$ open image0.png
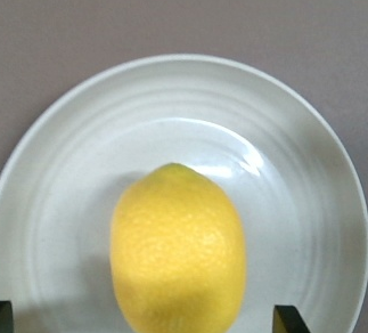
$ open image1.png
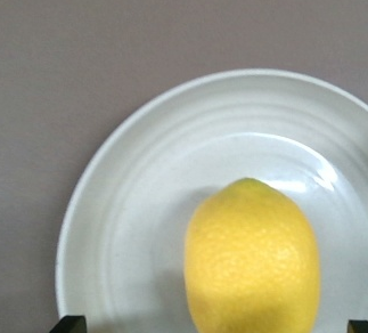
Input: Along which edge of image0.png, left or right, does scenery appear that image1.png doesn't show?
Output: right
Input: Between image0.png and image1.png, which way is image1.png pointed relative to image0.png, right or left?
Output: left
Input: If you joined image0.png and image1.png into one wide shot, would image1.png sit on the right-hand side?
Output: no
